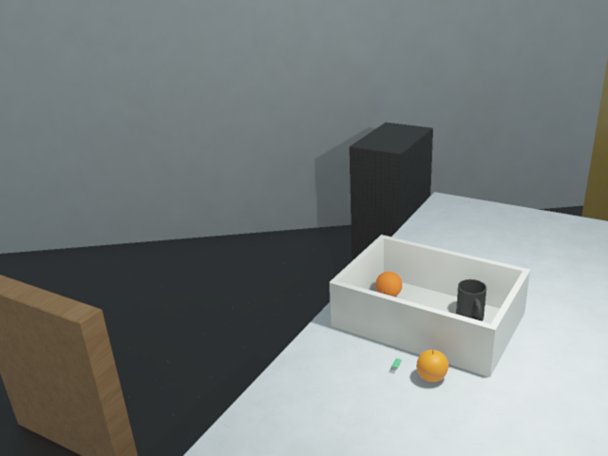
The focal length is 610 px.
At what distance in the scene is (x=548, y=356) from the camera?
1.28 meters

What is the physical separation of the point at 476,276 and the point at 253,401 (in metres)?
0.60

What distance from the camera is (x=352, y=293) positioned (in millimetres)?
1353

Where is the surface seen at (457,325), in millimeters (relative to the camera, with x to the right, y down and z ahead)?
(312, 198, 1231)

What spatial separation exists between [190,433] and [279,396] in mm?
1301

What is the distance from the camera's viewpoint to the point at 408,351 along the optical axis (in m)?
1.33

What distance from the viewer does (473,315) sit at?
1387 millimetres

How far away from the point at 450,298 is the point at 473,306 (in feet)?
0.41

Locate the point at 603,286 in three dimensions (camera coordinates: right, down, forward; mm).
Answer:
(756, 148, 1510)

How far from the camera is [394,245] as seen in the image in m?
1.54

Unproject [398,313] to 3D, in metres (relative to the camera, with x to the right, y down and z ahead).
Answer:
(0.203, 0.184, 1.305)

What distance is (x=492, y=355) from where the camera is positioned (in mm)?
1214

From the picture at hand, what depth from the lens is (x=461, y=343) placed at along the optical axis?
124.5 centimetres

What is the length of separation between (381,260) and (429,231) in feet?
1.07

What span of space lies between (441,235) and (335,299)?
1.816ft

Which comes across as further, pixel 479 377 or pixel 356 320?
pixel 356 320

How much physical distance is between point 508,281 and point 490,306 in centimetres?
8.7

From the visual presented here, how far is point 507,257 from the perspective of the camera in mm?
1664

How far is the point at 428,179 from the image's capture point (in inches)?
114.51
